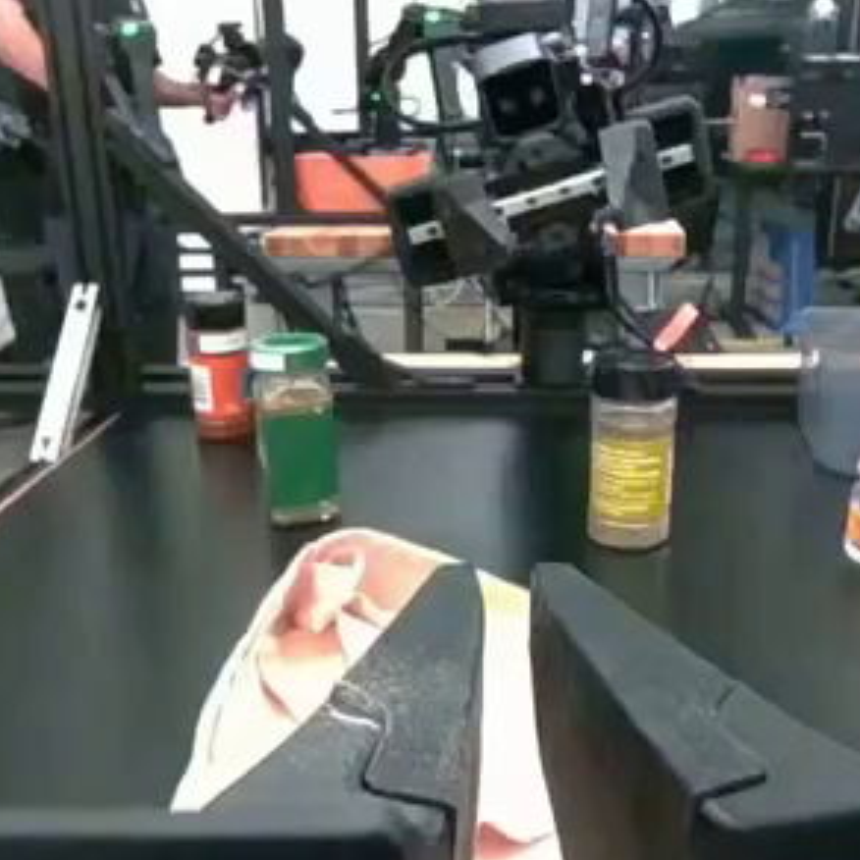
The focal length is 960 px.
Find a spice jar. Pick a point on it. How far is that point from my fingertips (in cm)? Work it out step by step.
Where the fingertips would meet: pixel (524, 609), depth ≈ 10.9 cm
Spice jar: pixel (634, 378), depth ≈ 50.3 cm
Ahead = object depth - fingertip depth = 50.3 - 10.9 = 39.4 cm
Right of the fingertips ≈ 9.6 cm
Down from the fingertips ≈ -5.4 cm
Distance = √(ahead² + right² + down²) = √(39.4² + 9.6² + (-5.4)²) = 40.9 cm
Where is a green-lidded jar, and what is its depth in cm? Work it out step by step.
Position in the image: (295, 351)
Opposite edges: (287, 332), (308, 523)
Span in pixels = √((308 - 287)² + (523 - 332)²) = 192 px
Real span ≈ 11.3 cm
Distance = focal length × real span / span in pixels = 960 × 11.3 / 192 = 56.5 cm
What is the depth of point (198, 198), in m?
0.744
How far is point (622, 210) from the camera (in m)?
0.518
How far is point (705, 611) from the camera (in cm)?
46.6
